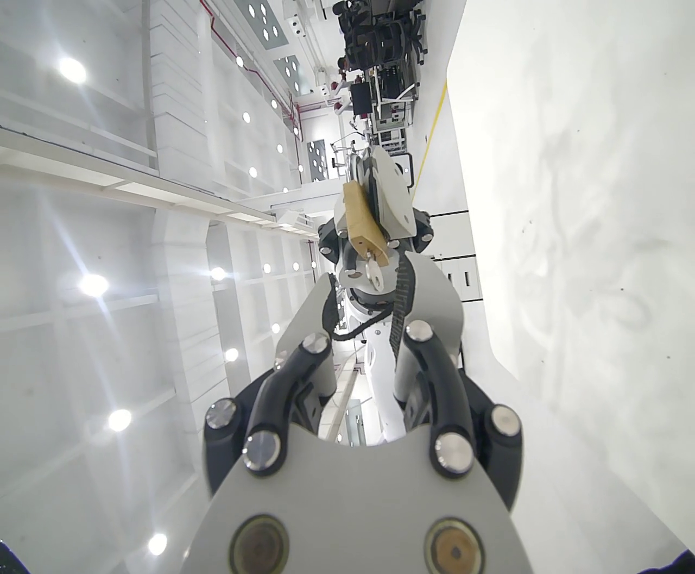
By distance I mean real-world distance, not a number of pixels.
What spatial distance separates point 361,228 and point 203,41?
5.638 metres

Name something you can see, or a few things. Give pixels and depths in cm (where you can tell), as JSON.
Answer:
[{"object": "lock", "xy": [363, 220], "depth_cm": 13.0}, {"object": "key", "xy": [375, 274]}]

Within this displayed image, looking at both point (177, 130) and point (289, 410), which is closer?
point (289, 410)

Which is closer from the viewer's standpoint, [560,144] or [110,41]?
[560,144]

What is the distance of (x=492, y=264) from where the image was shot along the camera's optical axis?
1.509ft

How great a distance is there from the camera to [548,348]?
0.310 meters

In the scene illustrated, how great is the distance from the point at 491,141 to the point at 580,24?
210 mm

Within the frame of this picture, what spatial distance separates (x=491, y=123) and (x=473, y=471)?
44.6 cm

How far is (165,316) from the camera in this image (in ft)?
10.366

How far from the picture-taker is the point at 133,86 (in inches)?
120.61

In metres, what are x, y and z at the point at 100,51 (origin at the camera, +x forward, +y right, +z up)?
(2.660, -2.893, 2.575)

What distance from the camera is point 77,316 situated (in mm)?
2333

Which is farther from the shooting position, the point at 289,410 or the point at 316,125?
the point at 316,125

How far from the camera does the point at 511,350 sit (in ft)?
1.390

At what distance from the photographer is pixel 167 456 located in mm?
2923

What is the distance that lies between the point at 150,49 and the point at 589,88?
5.071 m

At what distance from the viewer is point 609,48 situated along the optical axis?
0.502 feet

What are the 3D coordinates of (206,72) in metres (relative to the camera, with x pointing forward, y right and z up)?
(3.848, -2.197, 3.106)
